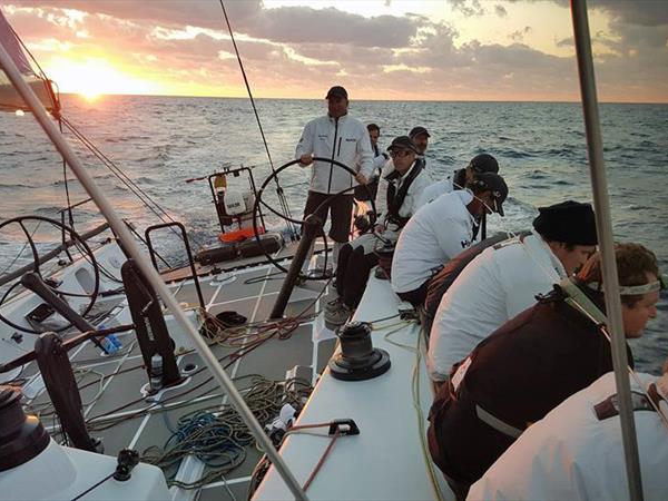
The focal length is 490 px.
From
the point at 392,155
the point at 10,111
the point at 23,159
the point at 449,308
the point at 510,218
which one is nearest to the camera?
the point at 449,308

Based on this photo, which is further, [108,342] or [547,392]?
[108,342]

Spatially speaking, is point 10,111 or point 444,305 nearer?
point 444,305

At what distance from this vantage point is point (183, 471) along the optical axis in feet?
7.25

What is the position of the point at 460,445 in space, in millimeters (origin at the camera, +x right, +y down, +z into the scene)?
(340, 529, 1353)

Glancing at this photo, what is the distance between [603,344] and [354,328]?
3.39ft

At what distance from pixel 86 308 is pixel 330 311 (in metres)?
1.97

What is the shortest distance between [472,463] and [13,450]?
125cm

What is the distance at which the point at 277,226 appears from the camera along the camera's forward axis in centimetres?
924

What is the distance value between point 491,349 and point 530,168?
12.4 meters

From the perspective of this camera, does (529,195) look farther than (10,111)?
Yes

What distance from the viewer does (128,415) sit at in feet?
9.01

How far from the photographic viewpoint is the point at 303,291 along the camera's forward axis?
444 centimetres

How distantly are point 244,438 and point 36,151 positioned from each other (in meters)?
21.3

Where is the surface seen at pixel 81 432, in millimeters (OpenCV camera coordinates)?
(-1102, 795, 2067)

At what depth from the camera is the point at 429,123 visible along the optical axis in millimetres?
35013

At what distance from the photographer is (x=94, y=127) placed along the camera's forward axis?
104 feet

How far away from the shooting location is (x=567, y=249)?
191 cm

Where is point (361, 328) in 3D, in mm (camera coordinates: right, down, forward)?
(111, 328, 2062)

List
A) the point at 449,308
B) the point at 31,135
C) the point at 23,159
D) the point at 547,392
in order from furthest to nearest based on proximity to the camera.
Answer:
1. the point at 31,135
2. the point at 23,159
3. the point at 449,308
4. the point at 547,392

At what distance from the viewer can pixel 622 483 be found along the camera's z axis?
2.55ft

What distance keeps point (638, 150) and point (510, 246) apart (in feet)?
14.8

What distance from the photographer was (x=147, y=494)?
1432 millimetres
